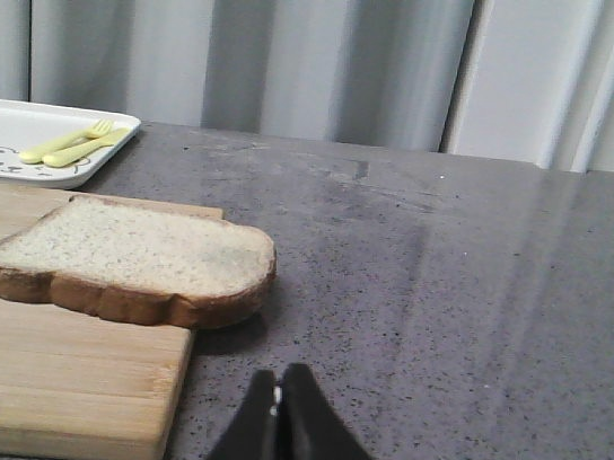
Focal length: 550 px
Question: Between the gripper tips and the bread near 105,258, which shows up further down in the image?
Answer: the gripper tips

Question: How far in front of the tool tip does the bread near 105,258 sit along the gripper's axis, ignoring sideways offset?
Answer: 16.8cm

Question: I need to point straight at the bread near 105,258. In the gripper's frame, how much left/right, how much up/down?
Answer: 9.2cm left / 3.0cm down

